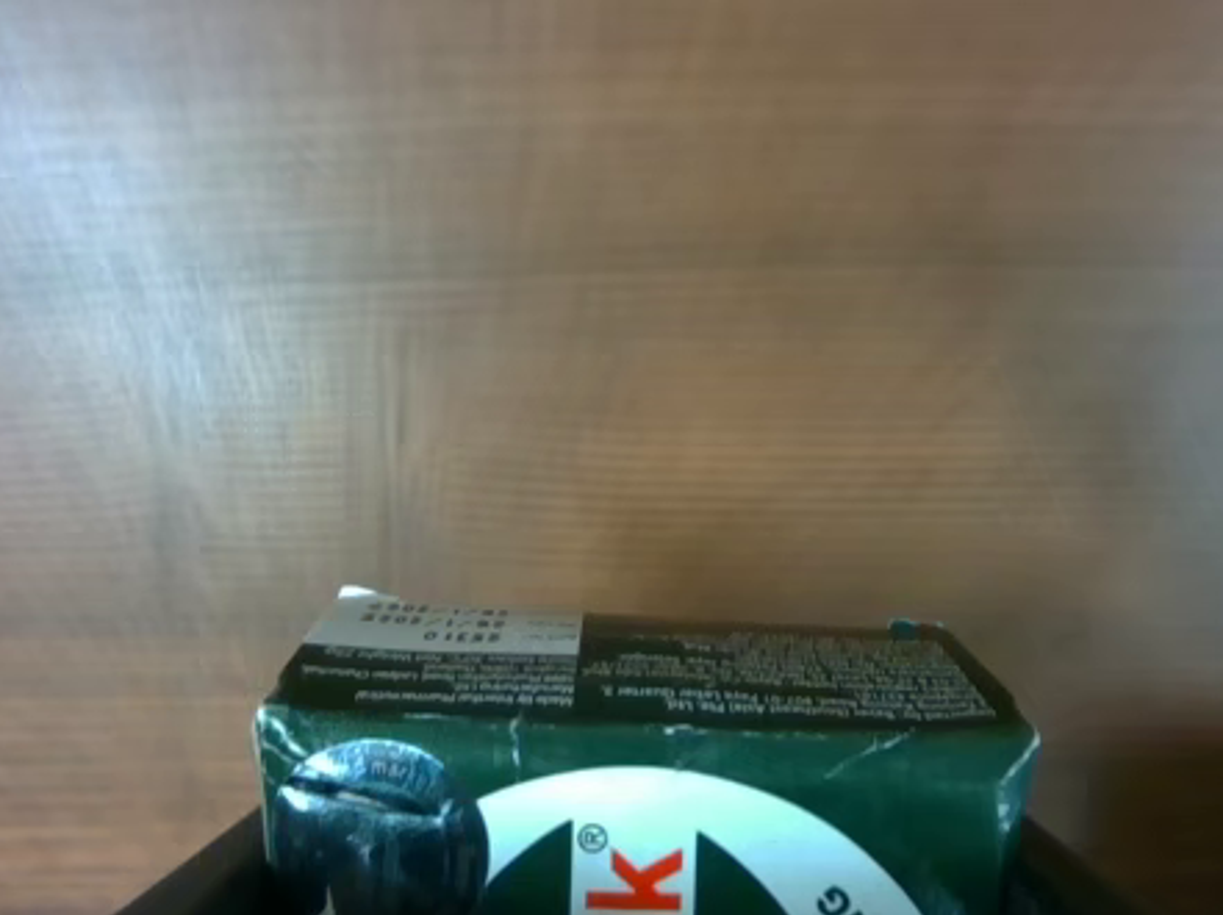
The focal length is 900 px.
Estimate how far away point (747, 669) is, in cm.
8.0
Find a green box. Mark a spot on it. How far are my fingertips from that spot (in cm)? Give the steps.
Where the fingertips would meet: at (636, 820), depth ≈ 9.5 cm
Green box: at (603, 805), depth ≈ 7.1 cm
Ahead = object depth - fingertip depth = 7.1 - 9.5 = -2.4 cm
Right of the fingertips ≈ -0.2 cm
Down from the fingertips ≈ -1.0 cm
Straight-line distance = √(ahead² + right² + down²) = √((-2.4)² + (-0.2)² + (-1.0)²) = 2.6 cm
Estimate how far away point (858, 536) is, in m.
0.150
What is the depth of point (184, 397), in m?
0.145
